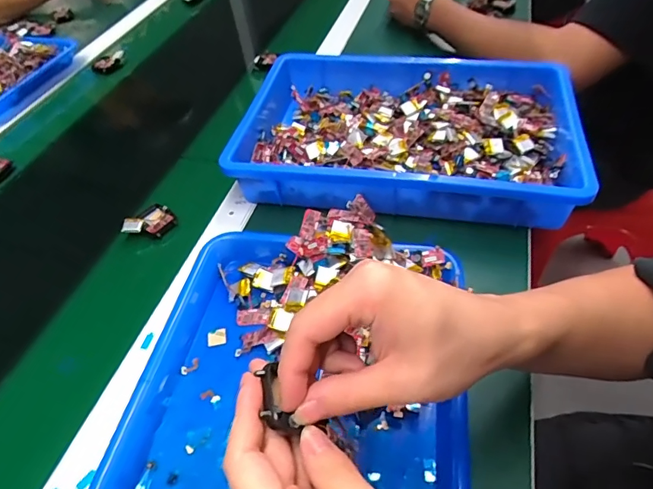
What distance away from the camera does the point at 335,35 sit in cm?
139.0

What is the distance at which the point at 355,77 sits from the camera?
0.608 m

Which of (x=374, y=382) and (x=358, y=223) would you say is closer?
(x=374, y=382)

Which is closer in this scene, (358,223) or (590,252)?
(358,223)

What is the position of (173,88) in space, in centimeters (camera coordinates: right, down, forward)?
(-43.1, -44.3, 129.8)

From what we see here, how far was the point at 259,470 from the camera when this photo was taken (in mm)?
199

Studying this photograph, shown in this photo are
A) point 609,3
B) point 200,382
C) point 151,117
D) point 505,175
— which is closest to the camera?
point 200,382

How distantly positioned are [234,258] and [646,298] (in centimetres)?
35.1

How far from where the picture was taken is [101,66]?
2.539ft

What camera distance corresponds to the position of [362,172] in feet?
1.443

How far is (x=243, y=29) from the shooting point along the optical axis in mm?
1319

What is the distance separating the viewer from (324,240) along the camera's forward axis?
403 mm

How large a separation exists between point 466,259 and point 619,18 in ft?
1.122

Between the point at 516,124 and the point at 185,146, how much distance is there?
3.776ft

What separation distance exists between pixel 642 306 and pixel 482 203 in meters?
0.172

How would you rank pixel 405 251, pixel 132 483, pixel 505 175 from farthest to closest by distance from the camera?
pixel 505 175 → pixel 405 251 → pixel 132 483

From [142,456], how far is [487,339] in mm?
263

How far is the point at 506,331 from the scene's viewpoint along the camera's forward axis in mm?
232

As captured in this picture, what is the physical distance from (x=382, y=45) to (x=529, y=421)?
2.323 feet

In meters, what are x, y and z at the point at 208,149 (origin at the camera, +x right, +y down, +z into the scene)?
(-0.373, -0.302, 1.444)

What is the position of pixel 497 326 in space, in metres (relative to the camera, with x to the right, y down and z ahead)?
(0.090, 0.043, 0.233)

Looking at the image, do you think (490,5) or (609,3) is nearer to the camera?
(609,3)

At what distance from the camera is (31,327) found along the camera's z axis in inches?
38.95
